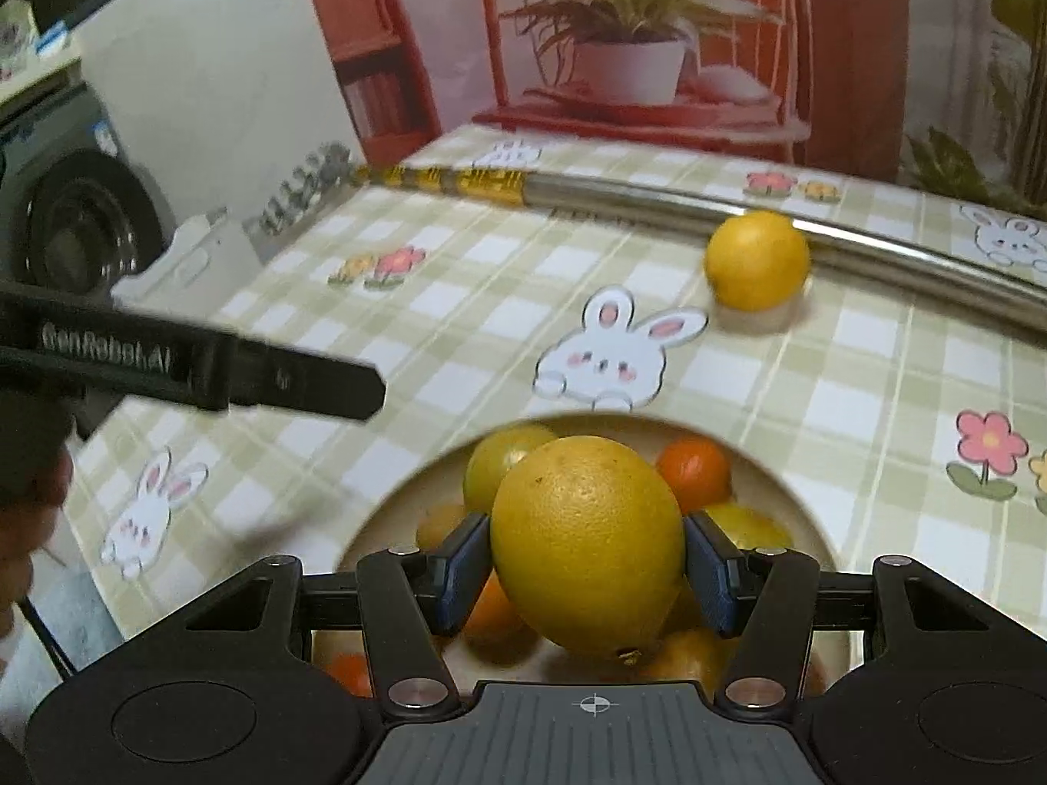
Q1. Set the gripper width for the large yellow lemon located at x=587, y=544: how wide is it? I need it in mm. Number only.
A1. 44

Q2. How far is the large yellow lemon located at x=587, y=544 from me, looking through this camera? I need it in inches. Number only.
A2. 4.7

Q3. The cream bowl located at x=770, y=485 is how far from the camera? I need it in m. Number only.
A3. 0.213

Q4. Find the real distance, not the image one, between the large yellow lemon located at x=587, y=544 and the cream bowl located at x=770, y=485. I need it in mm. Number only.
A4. 117

